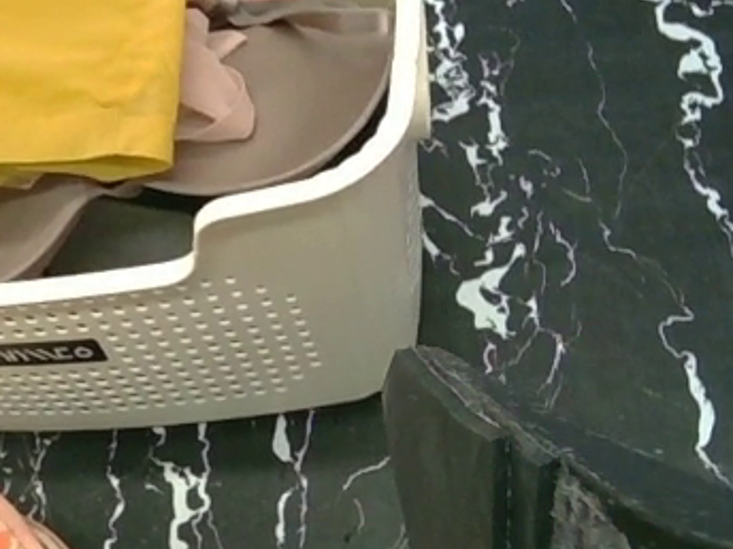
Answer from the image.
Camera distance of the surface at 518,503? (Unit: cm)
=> 10.4
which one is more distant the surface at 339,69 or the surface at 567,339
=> surface at 567,339
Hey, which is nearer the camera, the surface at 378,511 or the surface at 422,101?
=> surface at 422,101
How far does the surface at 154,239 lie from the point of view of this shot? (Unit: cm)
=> 45.1
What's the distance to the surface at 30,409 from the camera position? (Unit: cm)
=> 45.9
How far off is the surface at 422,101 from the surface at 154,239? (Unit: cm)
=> 16.9
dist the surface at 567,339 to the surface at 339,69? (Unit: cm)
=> 18.3
